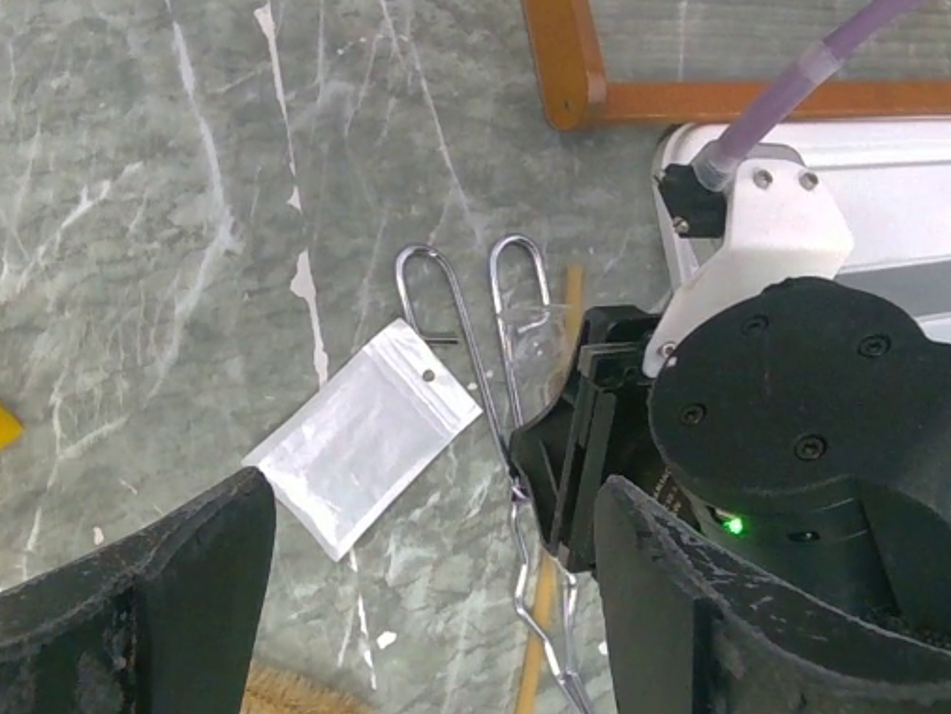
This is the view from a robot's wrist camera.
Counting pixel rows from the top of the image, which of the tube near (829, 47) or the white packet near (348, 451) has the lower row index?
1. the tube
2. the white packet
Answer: 1
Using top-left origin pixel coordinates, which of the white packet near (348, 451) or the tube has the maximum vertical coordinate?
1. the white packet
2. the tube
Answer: 1
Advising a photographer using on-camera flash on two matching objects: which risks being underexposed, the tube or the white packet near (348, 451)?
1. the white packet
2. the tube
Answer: 1
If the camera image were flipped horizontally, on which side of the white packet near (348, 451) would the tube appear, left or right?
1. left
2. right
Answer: 1
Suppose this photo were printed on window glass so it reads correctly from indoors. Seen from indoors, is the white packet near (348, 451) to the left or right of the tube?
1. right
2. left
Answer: 2
